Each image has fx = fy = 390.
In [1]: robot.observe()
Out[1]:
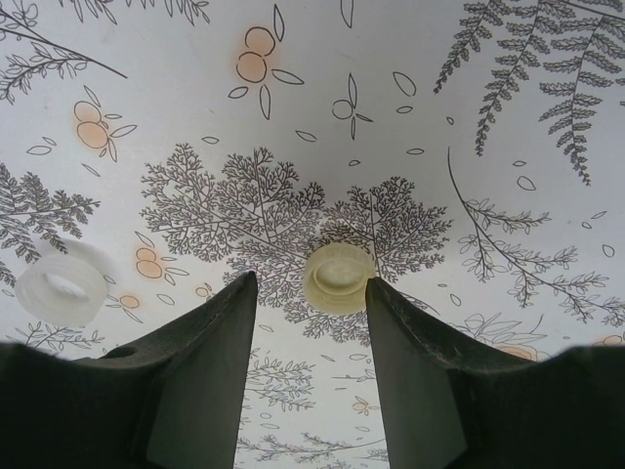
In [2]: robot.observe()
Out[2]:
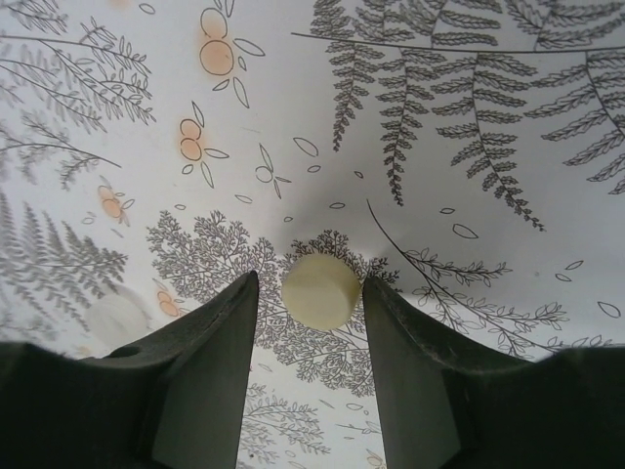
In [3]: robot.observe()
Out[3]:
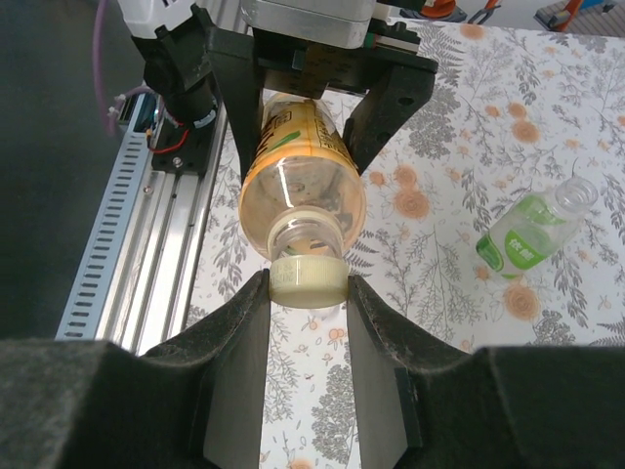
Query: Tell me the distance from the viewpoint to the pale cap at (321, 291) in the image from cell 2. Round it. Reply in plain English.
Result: The pale cap at (321, 291) in the image from cell 2 sits about 15 cm away.
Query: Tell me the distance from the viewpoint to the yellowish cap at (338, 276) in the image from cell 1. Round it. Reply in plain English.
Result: I'd say 16 cm.
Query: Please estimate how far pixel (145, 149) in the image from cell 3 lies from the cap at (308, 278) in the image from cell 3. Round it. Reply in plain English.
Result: It comes to 46 cm.
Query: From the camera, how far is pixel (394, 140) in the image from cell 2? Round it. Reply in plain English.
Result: Close to 12 cm.
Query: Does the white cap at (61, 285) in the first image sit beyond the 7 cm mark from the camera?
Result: yep
